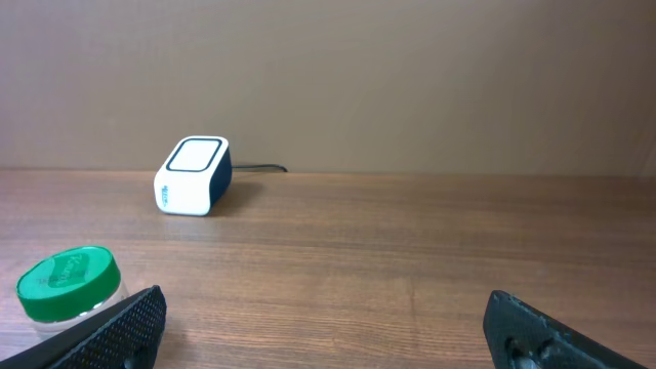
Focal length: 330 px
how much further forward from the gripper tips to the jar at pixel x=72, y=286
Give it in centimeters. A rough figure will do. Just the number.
12

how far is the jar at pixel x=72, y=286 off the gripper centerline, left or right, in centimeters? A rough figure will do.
left: 19

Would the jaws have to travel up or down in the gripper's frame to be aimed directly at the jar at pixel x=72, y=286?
down

